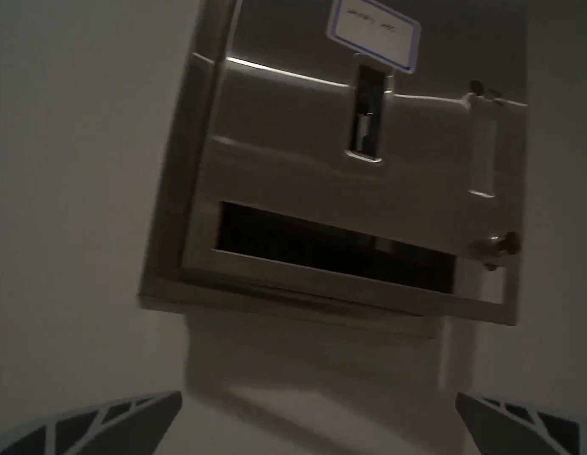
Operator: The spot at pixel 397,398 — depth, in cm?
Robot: Approximately 43.9 cm.
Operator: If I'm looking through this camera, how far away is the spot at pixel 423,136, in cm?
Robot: Its depth is about 37.0 cm.
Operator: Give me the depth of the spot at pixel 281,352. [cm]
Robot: The camera is 37.1 cm from the spot at pixel 281,352.
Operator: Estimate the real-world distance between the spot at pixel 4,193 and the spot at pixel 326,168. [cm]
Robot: Estimated: 23.7 cm.
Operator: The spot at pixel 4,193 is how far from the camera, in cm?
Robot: Depth: 27.4 cm.
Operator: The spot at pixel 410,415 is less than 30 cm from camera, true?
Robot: No
